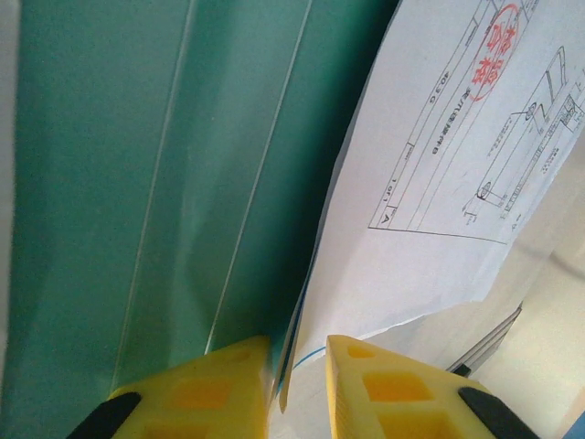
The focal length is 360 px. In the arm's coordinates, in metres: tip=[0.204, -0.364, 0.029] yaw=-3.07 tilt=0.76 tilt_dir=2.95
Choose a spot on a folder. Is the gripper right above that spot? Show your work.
Folder: pixel (137, 183)
Where the gripper would land: (295, 349)
Gap right in the picture ≈ -0.023 m
Gap up in the picture ≈ 0.056 m
Picture right, in the arm's axes = (cos(yaw), sin(yaw)) = (cos(-3.07), sin(-3.07)) = (-0.997, -0.072)
Picture up, in the arm's axes = (-sin(yaw), cos(yaw)) = (0.072, -0.997)
Move = gap right × picture right + gap up × picture up = -0.023 × (-0.997, -0.072) + 0.056 × (0.072, -0.997) = (0.027, -0.054) m
New position = tip + move = (0.204, -0.364) + (0.027, -0.054) = (0.231, -0.418) m
Distance to move = √(0.027² + (-0.054)²) = 0.060 m
Lined up (within 0.02 m)? 0.060 ≥ 0.02, so no
